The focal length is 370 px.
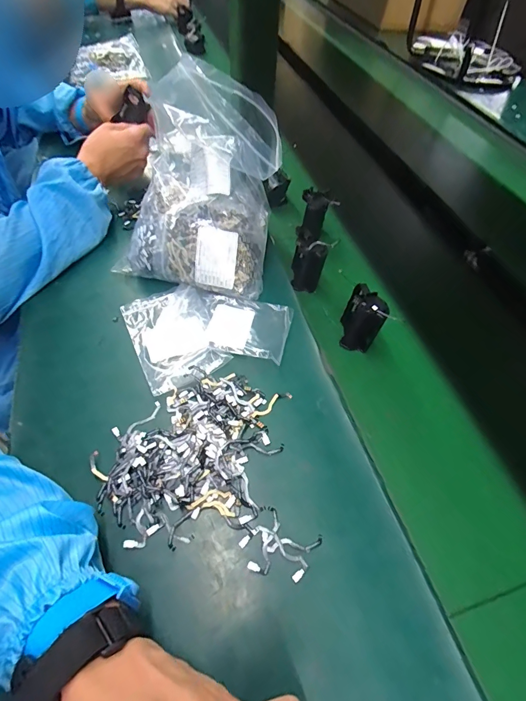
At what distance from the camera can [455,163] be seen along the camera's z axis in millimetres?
1026

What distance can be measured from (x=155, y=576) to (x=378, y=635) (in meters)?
0.181

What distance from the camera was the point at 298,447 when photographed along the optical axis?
1.229ft

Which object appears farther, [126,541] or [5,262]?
[5,262]

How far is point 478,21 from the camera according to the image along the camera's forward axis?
1.048m

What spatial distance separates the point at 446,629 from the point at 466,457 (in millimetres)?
175

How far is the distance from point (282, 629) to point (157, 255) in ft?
1.347

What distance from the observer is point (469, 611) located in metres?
0.310

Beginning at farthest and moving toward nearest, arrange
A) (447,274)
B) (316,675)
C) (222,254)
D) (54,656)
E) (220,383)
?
(447,274)
(222,254)
(220,383)
(316,675)
(54,656)

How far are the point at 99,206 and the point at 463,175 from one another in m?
0.994

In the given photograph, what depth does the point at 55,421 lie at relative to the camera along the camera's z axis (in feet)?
1.268

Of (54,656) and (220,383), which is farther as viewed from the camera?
(220,383)

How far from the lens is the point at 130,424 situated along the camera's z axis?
384 mm

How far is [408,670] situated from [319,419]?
0.206 metres

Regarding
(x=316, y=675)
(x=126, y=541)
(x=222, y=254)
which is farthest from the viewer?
(x=222, y=254)

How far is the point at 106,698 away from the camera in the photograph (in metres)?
0.185

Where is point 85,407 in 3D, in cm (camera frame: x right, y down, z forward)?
(-19.0, 6.0, 40.0)

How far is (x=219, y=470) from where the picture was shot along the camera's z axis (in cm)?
35.4

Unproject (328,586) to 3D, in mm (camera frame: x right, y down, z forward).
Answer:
(54, 192, 304)

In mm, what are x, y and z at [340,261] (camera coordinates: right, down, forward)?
(115, -134, 560)

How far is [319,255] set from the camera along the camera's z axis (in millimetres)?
475

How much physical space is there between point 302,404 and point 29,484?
0.837ft
